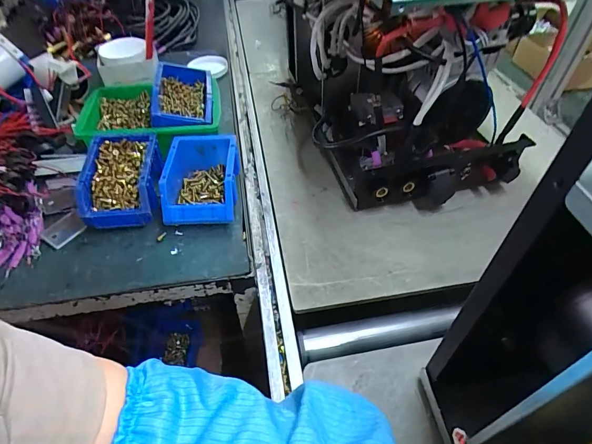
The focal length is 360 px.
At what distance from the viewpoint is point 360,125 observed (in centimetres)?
64.0

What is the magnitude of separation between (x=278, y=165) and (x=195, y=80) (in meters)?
0.233

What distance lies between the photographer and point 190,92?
72.5cm

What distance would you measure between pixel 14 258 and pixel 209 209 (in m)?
0.284

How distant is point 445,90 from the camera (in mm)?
587

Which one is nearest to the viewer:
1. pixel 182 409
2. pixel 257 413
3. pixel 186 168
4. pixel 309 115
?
pixel 182 409

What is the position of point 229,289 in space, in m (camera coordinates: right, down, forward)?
(-0.096, 0.097, 0.525)

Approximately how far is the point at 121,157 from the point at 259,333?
1.705ft

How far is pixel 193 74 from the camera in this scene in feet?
2.325

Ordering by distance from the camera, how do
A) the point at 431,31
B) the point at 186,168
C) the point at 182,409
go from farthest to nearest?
1. the point at 186,168
2. the point at 431,31
3. the point at 182,409

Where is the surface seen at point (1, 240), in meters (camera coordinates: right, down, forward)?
(-0.433, 0.027, 0.536)

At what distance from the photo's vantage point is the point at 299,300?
0.514 m

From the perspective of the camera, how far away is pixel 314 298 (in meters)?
0.517

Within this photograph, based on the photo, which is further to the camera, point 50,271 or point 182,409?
point 50,271

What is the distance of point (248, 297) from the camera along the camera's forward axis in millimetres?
546

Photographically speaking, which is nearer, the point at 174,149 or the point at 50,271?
the point at 50,271

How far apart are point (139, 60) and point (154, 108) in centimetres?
14.8

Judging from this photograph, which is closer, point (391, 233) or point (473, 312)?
point (473, 312)

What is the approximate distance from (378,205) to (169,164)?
1.155ft

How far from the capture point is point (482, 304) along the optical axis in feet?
0.940

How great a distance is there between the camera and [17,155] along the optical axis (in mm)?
628

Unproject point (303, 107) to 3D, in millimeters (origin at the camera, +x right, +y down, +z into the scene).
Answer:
(17, -251, 794)

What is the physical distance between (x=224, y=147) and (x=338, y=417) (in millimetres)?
456
